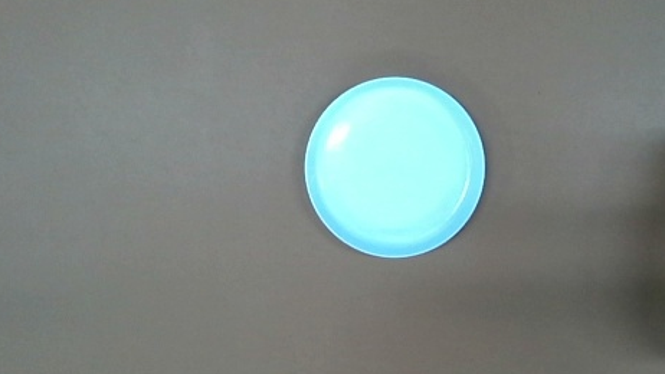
Prompt: The blue plate width, in centimetres?
Response: Somewhere near 18.6 cm.

Prompt: Tell me the distance from the viewpoint to the blue plate. Give it in centimetres.
Response: It's about 58.9 cm away.

